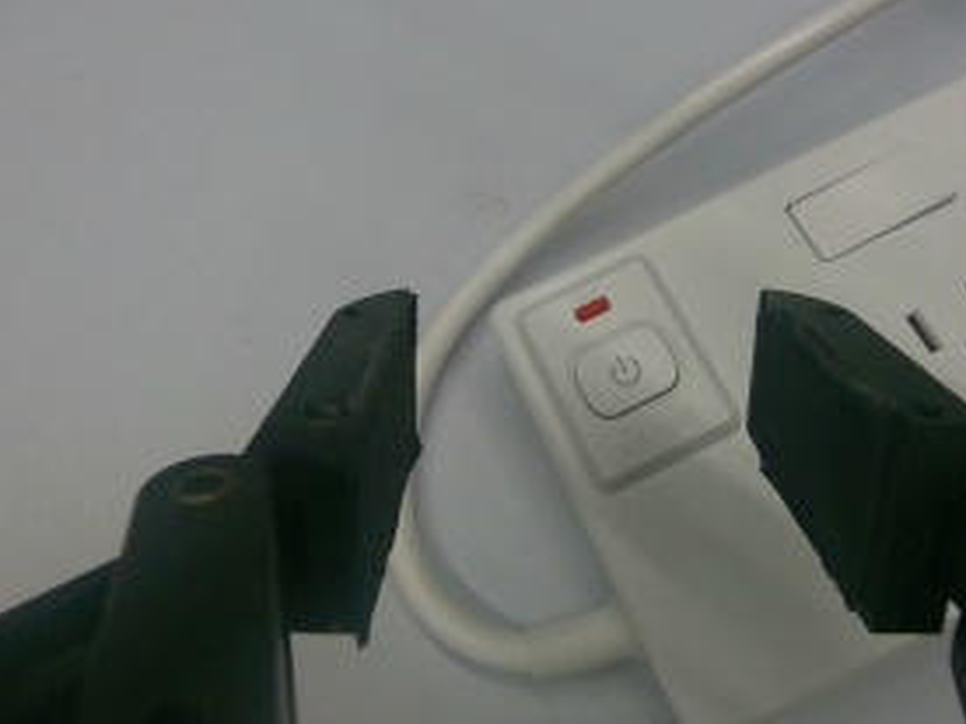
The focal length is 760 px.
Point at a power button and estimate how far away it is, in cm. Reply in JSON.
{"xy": [628, 365], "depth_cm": 14.0}
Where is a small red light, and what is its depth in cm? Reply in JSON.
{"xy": [596, 306], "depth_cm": 14.5}
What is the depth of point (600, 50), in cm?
19.6
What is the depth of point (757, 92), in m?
0.19
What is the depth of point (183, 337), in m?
0.18
